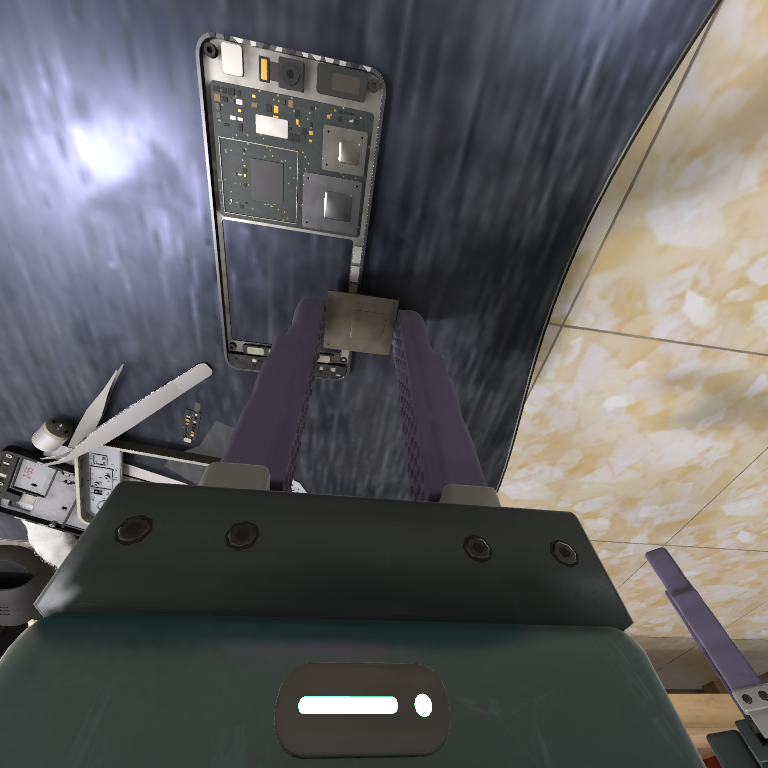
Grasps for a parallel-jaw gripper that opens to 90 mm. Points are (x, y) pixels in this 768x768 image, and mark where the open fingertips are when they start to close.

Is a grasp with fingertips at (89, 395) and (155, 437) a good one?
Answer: Yes

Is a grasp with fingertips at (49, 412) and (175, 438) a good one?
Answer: No

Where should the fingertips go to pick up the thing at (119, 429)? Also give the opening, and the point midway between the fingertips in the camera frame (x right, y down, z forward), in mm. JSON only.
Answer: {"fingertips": [[106, 393], [155, 430]], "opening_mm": 33, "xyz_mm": [-147, 17, 213]}

